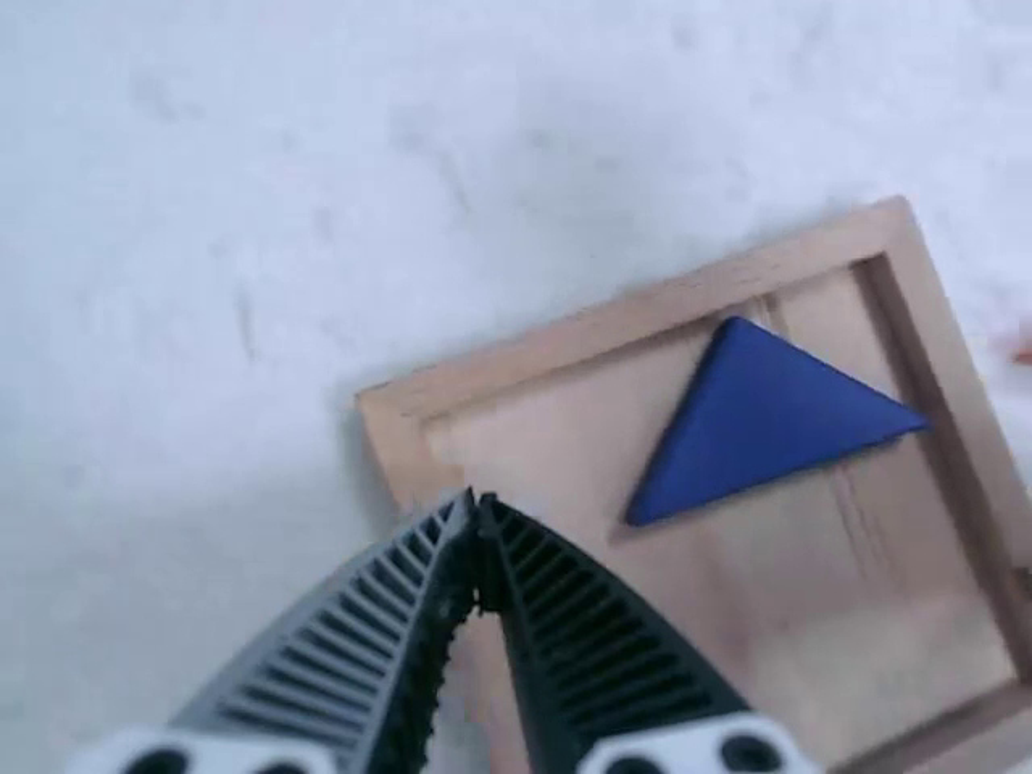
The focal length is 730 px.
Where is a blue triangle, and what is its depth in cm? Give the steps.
Pixel: (758, 420)
Opposite edges: (724, 320), (778, 479)
Size in the image = √((778 − 724)² + (479 − 320)²) = 168 px
Real size ≈ 3.4 cm
Depth = focal length × real size ÷ size in the image = 730 × 3.4 ÷ 168 = 14.8 cm
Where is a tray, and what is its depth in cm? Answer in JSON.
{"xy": [647, 307], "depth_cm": 15.0}
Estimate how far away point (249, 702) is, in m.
0.082
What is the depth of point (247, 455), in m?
0.144
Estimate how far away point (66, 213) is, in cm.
14.5
